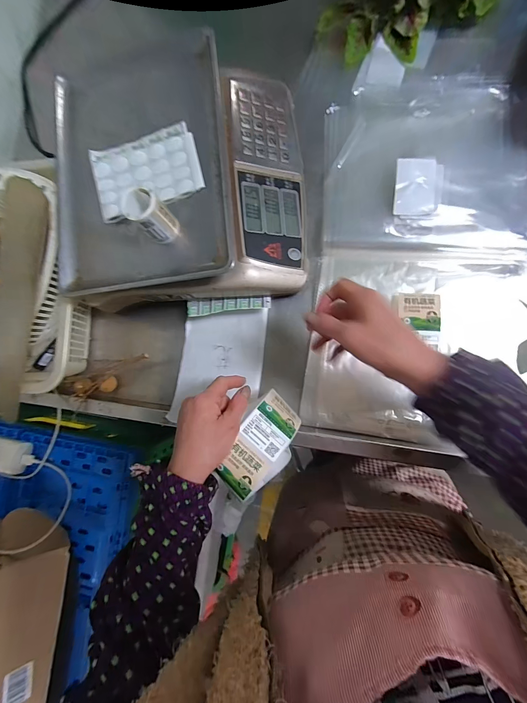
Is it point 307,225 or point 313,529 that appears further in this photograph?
point 307,225

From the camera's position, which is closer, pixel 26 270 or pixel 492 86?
pixel 26 270

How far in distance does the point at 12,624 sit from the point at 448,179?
84.8 cm

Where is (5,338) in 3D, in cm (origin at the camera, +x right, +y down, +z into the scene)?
(-30.1, -1.5, 34.2)

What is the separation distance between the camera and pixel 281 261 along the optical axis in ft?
1.378

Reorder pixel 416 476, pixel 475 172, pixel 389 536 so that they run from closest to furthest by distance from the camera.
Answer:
pixel 389 536 < pixel 475 172 < pixel 416 476

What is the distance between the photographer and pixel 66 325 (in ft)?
1.382

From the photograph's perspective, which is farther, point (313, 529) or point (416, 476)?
point (416, 476)

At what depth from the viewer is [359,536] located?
13.99 inches

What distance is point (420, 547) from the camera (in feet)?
1.089

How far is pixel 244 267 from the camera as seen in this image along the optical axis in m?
0.403

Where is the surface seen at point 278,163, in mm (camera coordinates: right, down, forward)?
(23, -279, 436)

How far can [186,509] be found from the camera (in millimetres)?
281

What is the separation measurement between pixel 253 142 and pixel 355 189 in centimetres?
16.8

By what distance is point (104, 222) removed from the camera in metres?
0.401

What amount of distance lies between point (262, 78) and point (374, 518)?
26.11 inches

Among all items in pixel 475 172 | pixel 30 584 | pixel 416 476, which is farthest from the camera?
pixel 416 476

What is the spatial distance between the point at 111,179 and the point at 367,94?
1.375 feet

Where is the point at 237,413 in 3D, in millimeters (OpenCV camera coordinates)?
(-30, 71, 334)

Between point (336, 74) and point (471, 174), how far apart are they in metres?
0.272

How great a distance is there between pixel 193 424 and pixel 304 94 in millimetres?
553

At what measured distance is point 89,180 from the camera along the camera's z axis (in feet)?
1.331

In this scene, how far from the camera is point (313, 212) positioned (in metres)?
0.466
